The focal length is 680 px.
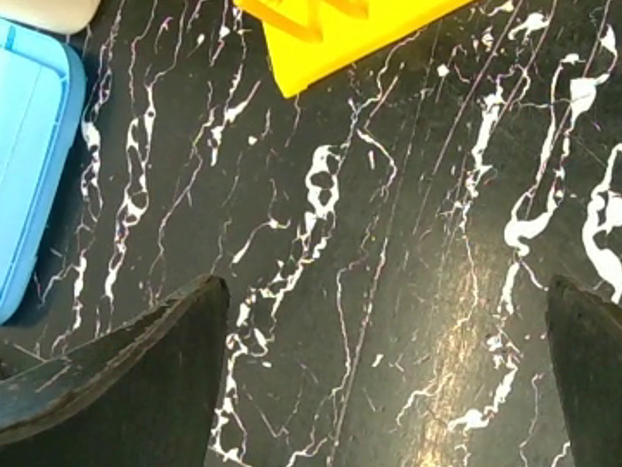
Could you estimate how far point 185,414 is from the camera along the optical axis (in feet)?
0.394

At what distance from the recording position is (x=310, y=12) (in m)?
0.407

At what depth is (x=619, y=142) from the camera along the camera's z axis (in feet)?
1.027

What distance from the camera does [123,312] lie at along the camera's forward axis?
0.498 metres

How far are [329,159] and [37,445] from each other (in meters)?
0.344

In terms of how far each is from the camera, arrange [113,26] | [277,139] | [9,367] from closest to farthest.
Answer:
[277,139]
[113,26]
[9,367]

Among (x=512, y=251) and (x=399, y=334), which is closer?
(x=512, y=251)

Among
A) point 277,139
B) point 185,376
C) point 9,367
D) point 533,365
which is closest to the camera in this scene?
point 185,376

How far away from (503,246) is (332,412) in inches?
5.49

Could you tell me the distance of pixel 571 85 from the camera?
1.077ft

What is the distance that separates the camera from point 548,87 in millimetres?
335

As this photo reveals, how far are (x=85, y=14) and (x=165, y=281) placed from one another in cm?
22.1

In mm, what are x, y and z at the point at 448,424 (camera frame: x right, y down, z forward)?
(72, 101, 354)

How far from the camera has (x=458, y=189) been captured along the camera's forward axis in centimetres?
36.0

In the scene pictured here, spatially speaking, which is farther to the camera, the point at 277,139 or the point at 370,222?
the point at 277,139

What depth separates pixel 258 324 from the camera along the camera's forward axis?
42.9 cm

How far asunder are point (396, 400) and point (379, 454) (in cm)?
3.2

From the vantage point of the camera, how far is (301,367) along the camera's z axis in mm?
409

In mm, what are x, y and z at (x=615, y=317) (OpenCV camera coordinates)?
(51, 14, 109)

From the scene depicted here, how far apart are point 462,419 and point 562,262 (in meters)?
0.098

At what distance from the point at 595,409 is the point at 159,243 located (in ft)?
1.327

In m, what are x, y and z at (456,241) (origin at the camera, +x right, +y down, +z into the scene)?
(0.078, 0.004, 0.358)

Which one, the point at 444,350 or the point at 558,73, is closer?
the point at 558,73
